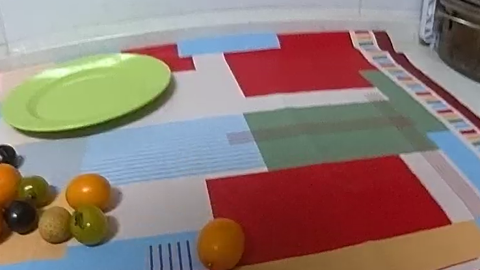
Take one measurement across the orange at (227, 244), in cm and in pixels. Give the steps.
Real size ~ 3.0 cm
Edge pixels: (197, 244), (244, 244)
Size in pixels = 244 - 197 = 47 px
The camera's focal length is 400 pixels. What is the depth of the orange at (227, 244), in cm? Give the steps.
Depth = focal length * real size / size in pixels = 400 * 3.0 / 47 = 25.5 cm
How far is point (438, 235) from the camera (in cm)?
26.5
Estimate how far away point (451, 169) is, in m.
0.328
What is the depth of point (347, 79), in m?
0.493
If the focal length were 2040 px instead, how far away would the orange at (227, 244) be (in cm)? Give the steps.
Depth = focal length * real size / size in pixels = 2040 * 3.0 / 47 = 130.2 cm
